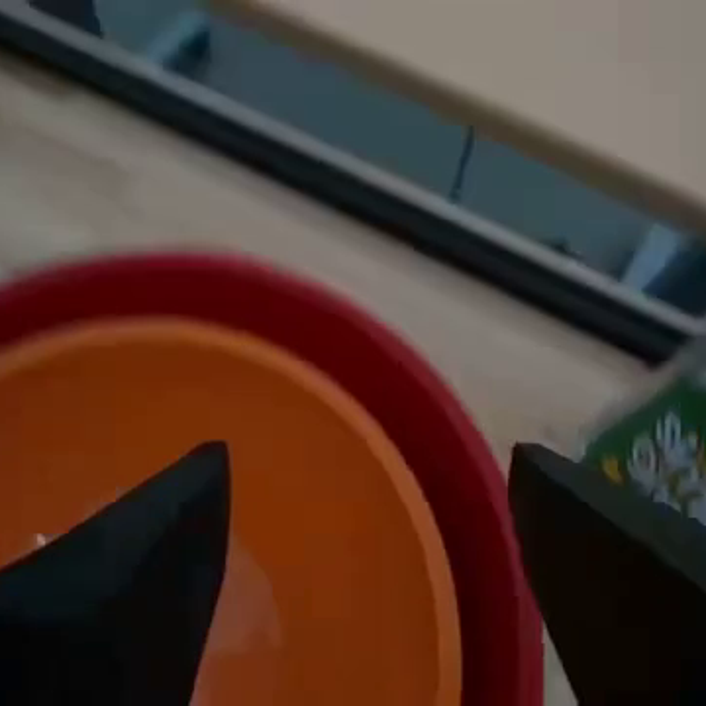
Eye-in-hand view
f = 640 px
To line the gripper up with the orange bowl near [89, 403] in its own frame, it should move 0.100 m left and 0.052 m down.
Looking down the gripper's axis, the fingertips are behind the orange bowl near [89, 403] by 0.139 m.
